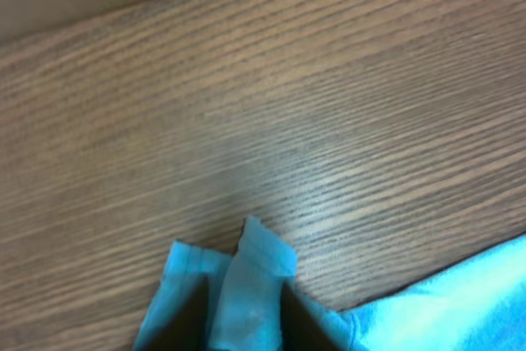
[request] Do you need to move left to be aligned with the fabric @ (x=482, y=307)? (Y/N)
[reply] N
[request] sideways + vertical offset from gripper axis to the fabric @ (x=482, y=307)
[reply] right 111 millimetres; down 47 millimetres
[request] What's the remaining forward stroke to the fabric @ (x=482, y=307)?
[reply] 33 millimetres
